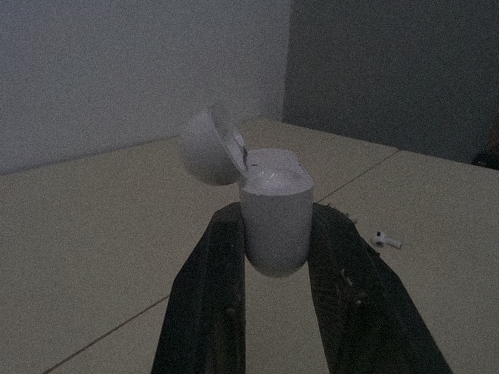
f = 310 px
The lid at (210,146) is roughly two centimetres across.
